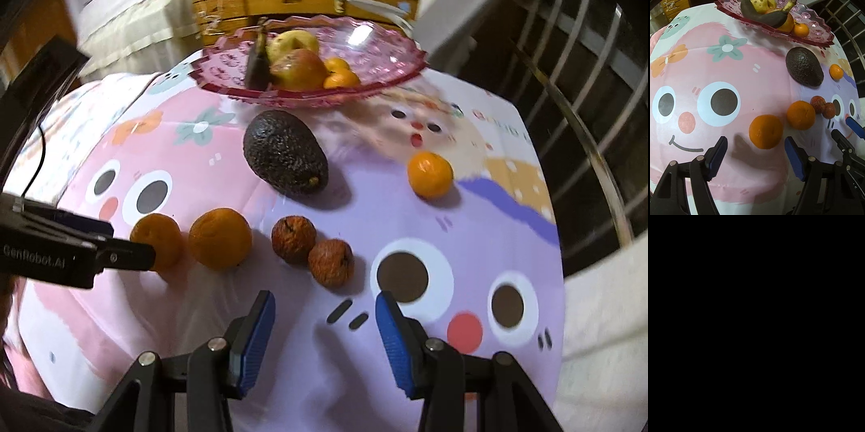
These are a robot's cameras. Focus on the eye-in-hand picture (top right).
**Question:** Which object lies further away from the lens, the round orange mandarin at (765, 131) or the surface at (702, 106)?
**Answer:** surface at (702, 106)

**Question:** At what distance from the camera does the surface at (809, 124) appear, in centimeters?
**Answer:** 13

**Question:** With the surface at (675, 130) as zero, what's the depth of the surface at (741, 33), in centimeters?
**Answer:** 5

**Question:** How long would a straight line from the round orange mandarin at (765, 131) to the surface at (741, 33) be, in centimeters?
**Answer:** 20

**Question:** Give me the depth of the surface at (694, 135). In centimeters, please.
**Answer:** 13

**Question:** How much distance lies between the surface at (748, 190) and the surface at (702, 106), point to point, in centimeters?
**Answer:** 16

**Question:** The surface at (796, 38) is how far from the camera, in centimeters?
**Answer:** 11

